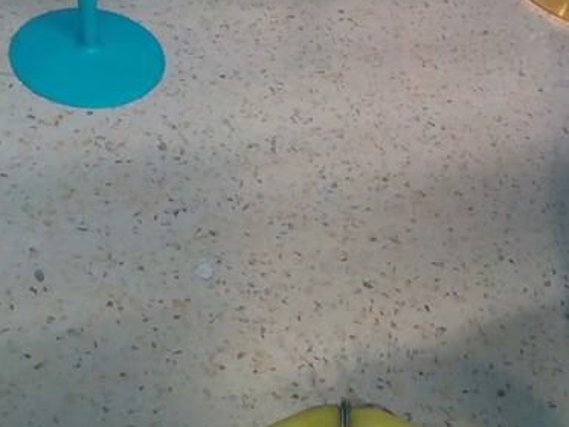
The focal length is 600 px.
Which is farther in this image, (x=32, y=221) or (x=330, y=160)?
(x=330, y=160)

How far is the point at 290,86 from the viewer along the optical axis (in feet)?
1.108

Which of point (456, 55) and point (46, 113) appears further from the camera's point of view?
point (456, 55)

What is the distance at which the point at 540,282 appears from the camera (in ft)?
0.947

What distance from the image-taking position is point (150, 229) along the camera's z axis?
10.37 inches

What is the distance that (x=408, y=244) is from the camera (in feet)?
0.939

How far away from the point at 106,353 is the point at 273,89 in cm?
17.2

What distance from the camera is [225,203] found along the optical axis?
0.918 ft

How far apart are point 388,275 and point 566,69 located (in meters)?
0.245

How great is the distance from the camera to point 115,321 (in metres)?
0.235

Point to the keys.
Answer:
(343,407)

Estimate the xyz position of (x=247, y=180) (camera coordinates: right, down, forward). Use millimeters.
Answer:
(-17, -16, 291)

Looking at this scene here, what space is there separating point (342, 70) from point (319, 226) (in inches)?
4.68

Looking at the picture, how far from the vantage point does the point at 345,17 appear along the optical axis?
15.31 inches

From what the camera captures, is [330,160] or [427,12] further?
[427,12]

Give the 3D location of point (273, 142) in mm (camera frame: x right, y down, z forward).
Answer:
(-5, -36, 309)

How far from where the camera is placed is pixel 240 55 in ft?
1.132

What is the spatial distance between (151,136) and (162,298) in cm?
8.9
